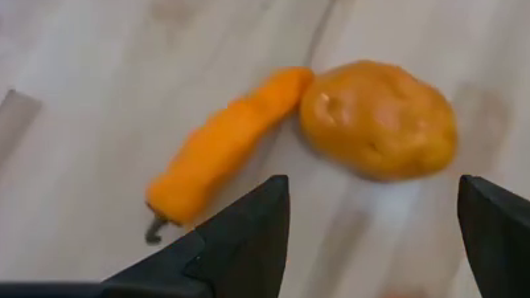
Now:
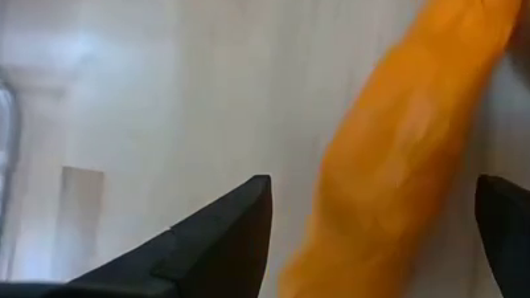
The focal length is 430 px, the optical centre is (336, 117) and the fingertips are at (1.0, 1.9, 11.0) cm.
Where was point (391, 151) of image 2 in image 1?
[223, 143]
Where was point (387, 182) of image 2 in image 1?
[218, 154]
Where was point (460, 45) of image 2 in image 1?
[266, 109]
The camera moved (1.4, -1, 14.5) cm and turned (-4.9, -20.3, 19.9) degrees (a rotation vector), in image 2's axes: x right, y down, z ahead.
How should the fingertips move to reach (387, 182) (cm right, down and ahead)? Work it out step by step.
Same point in image 1: (218, 154)
Lens distortion: small
With the camera's turn undone = (218, 154) rotated by (4.9, 20.3, -19.9) degrees = (383, 128)
Shift in y = 128 - 182 = -54 px
Pixels from centre = 128 - 117 = 11 px
Depth = (focal length × move down - pixels from centre × move ahead) / shift = (430 × (-1) - 11 × 14.5) / (-54) = (-430 - 159.5) / (-54) = -589.5 / (-54) = 10.9 cm
Right of the camera = (x - centre x) × depth / focal length = (387 - 336) × 10.9 / 430 = 1.3 cm
Down from the camera = (y - centre y) × depth / focal length = (182 - 117) × 10.9 / 430 = 1.6 cm
From the fingertips = (right, down, depth) - fingertips = (1.3, 1.6, 10.9) - (1.0, 1.9, 11.0) = (0.3, -0.3, -0.1) cm
Between the fingers? yes
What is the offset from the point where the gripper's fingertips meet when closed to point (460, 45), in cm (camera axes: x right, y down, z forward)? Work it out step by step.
Same point in image 1: (266, 109)
Lens distortion: small
With the camera's turn undone = (266, 109) rotated by (4.9, 20.3, -19.9) degrees = (412, 70)
Shift in x = 412 - 460 = -48 px
Pixels from centre = 412 - 336 = 76 px
Depth = (focal length × move right - pixels from centre × move ahead) / shift = (430 × 1.4 - 76 × 14.5) / (-48) = (602 - 1102) / (-48) = -500 / (-48) = 10.4 cm
Right of the camera = (x - centre x) × depth / focal length = (460 - 336) × 10.4 / 430 = 3.0 cm
Down from the camera = (y - centre y) × depth / focal length = (45 - 117) × 10.4 / 430 = -1.7 cm
From the fingertips = (right, down, depth) - fingertips = (3.0, -1.7, 10.4) - (1.0, 1.9, 11.0) = (2.0, -3.6, -0.6) cm
Between the fingers? no
